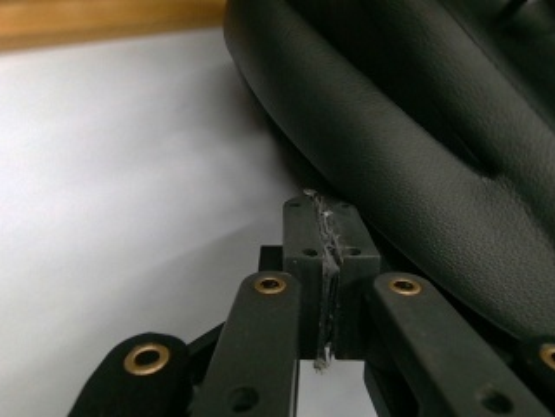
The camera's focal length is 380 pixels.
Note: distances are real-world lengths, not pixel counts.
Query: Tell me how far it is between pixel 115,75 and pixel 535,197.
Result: 178 mm
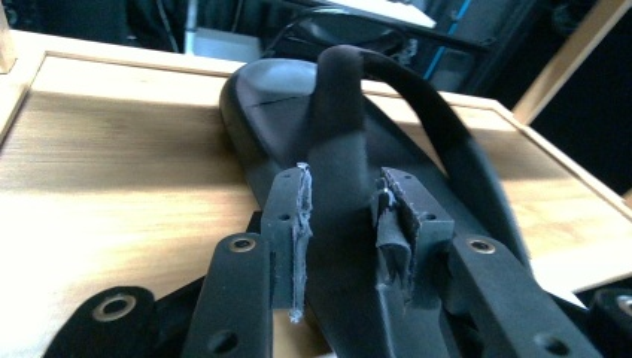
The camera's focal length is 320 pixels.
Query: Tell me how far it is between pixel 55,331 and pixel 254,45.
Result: 1508 mm
